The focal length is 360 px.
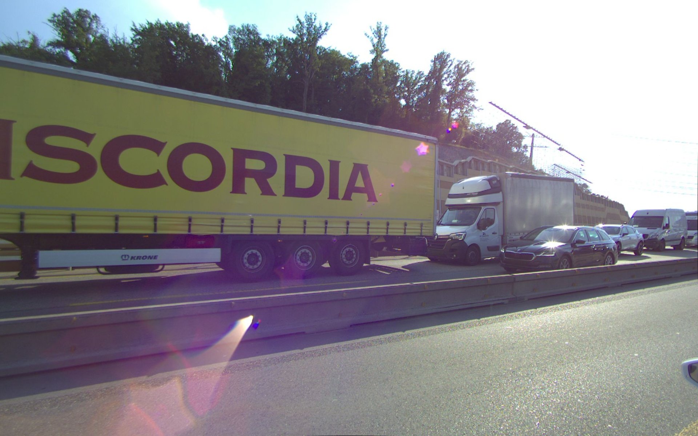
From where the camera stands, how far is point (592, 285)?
852cm

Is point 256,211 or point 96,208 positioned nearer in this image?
point 96,208

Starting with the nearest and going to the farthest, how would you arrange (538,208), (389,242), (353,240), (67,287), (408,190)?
1. (67,287)
2. (353,240)
3. (408,190)
4. (389,242)
5. (538,208)

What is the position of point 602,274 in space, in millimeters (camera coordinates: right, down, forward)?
(6113, 1261, 8713)

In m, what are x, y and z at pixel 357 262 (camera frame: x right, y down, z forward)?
(0.16, 1.10, 9.68)

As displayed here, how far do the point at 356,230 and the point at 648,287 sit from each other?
702 cm

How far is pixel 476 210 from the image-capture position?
42.1ft

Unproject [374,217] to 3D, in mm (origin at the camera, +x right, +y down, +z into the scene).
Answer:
(649, -94, 9988)

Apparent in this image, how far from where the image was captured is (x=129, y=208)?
697 centimetres

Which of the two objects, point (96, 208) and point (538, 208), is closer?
point (96, 208)

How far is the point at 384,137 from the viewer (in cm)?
1017

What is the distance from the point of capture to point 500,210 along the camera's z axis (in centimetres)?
1331

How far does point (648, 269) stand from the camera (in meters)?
10.4

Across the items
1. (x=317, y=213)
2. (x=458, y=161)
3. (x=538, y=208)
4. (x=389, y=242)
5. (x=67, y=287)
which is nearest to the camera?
(x=67, y=287)

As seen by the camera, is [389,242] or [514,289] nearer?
[514,289]

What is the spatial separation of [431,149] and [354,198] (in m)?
3.19

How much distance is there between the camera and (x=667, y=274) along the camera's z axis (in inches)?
421

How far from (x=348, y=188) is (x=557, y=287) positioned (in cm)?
536

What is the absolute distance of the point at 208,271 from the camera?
9.58 metres

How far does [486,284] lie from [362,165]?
4663mm

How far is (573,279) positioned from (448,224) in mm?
4972

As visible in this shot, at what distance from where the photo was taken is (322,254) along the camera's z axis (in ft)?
38.5

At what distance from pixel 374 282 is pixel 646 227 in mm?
22189
